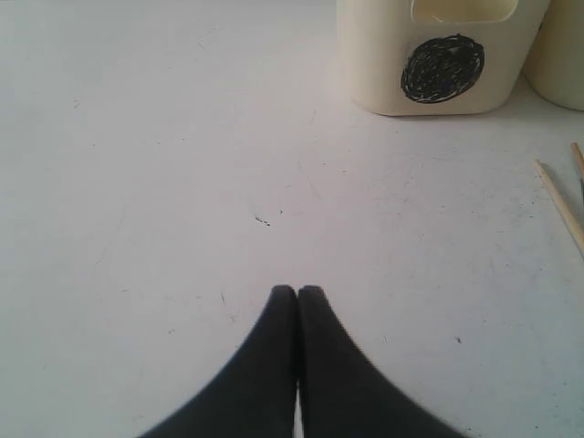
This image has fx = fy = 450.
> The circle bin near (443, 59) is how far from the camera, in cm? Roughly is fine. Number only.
37
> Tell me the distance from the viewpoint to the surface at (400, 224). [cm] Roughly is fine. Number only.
32
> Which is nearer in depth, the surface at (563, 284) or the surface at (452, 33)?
surface at (563, 284)
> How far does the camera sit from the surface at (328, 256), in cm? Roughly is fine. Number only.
29
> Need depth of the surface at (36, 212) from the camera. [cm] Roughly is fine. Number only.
33
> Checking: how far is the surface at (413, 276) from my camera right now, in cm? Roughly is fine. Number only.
28
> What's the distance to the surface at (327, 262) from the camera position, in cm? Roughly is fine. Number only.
29
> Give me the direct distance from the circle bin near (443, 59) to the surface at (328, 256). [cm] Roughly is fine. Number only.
20
